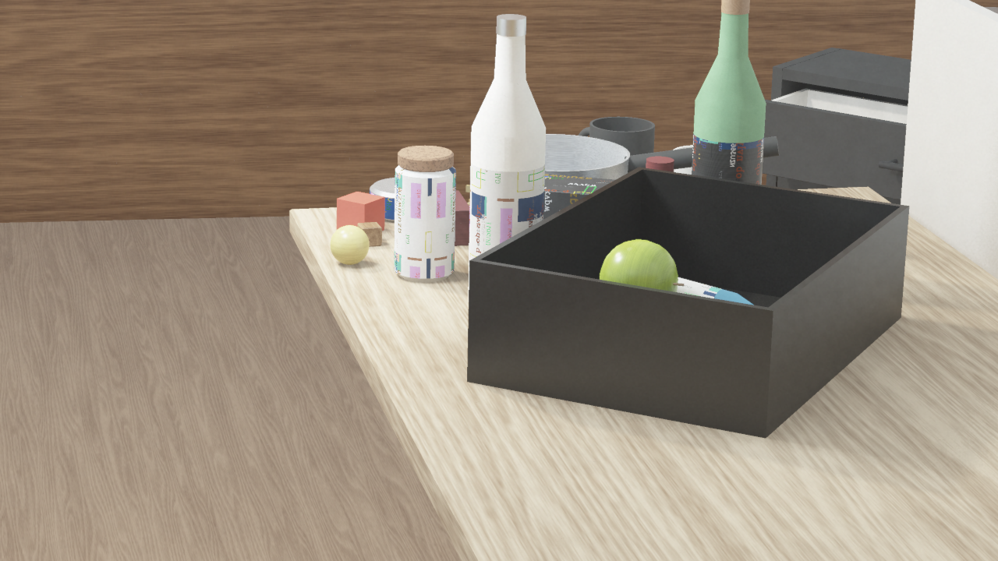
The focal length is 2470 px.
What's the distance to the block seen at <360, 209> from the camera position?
2.78 m.

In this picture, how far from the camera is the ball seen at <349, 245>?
2.66 m.

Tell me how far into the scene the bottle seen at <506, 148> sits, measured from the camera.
2.48 m.

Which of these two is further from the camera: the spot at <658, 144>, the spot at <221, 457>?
The spot at <658, 144>.

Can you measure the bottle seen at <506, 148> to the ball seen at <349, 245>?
0.26 m.

